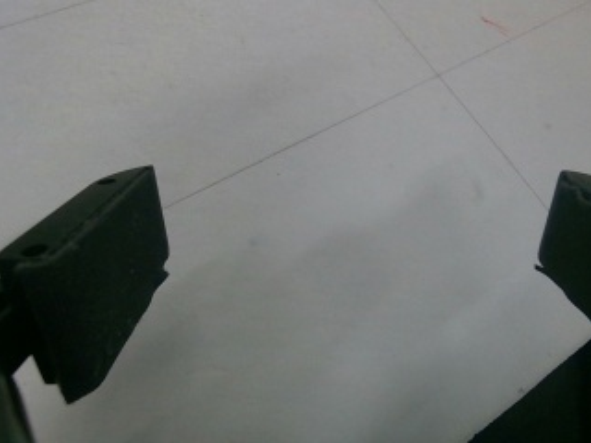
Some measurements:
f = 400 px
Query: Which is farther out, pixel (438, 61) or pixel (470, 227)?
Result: pixel (438, 61)
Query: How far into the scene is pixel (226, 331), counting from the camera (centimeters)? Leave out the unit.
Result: 12.0
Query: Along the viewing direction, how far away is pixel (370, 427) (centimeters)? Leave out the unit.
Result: 11.2
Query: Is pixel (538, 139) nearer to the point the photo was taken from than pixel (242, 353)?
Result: no
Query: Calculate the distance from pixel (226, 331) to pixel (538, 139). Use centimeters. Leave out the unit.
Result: 13.5
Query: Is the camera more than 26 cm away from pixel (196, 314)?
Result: no
